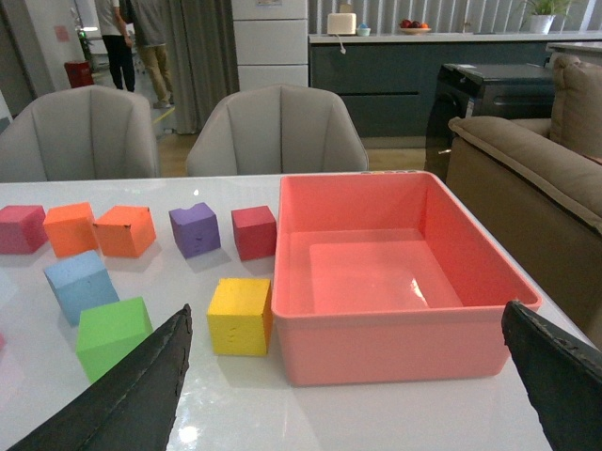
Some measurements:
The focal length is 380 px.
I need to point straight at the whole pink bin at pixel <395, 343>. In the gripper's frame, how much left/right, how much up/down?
7.7 cm to the right / 19.1 cm down
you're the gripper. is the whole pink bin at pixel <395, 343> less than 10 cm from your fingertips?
No
